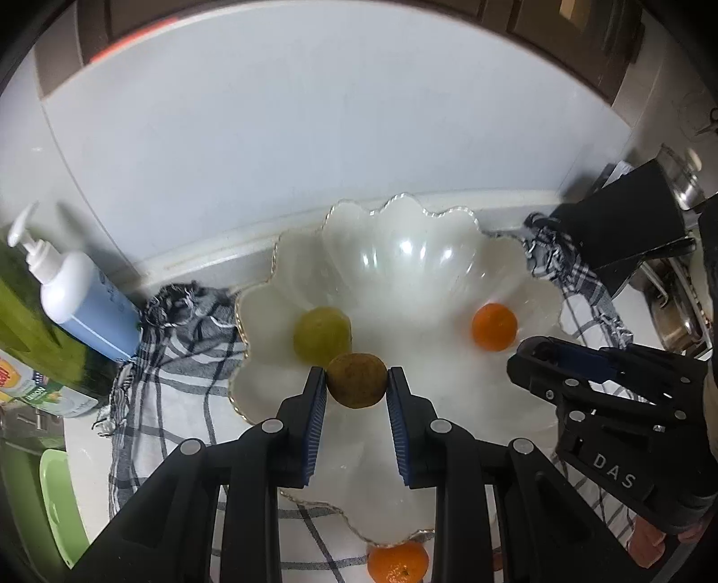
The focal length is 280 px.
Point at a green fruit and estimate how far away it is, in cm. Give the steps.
Position in the image: (322, 331)
Edge pixels: (293, 337), (351, 337)
Span in pixels = 351 - 293 = 58 px
Real span ≈ 4.4 cm
Distance = focal length · real span / span in pixels = 280 · 4.4 / 58 = 21.2 cm
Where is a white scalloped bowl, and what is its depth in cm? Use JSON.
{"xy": [409, 274], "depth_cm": 27.0}
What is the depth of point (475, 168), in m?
0.260
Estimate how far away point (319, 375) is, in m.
0.114
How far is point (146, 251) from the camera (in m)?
0.198
